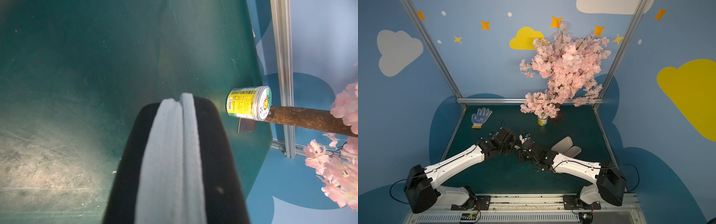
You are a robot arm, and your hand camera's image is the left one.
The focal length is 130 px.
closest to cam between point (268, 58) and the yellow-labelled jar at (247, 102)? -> The yellow-labelled jar at (247, 102), it seems.
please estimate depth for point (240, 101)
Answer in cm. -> Estimated at 32.1 cm.
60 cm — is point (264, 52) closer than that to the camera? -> yes
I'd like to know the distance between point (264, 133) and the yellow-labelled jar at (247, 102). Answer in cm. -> roughly 38.7 cm
